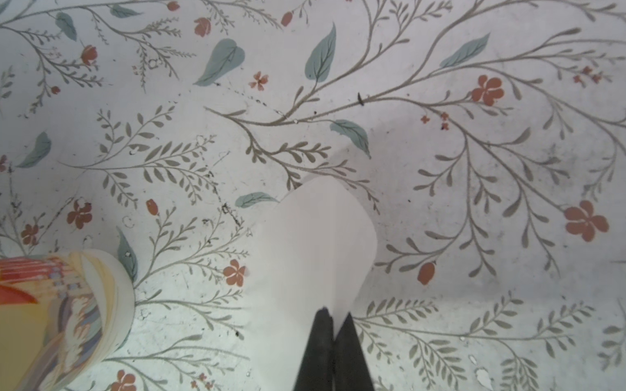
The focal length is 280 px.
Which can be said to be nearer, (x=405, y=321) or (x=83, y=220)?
(x=405, y=321)

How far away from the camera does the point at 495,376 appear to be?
0.443 ft

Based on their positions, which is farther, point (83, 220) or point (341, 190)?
point (83, 220)

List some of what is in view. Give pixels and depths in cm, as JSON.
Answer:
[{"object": "cup", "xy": [28, 314], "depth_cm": 12.3}]

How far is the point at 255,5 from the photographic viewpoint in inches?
6.33

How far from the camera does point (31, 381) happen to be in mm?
123

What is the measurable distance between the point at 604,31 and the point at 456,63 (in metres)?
0.075

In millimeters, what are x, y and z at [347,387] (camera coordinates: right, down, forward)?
(8, 41, 66)

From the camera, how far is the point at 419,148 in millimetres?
142

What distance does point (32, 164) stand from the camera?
0.189 m

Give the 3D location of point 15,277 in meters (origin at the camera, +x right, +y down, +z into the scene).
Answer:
(-0.124, 0.031, 0.128)

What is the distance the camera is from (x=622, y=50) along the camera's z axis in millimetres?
123

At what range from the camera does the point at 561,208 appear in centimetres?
12.9

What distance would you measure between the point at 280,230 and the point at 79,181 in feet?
0.434

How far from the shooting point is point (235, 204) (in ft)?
0.531

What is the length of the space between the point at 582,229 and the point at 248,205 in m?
0.173

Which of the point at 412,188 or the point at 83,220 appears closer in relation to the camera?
the point at 412,188

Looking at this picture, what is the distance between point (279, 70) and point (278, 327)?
0.437ft
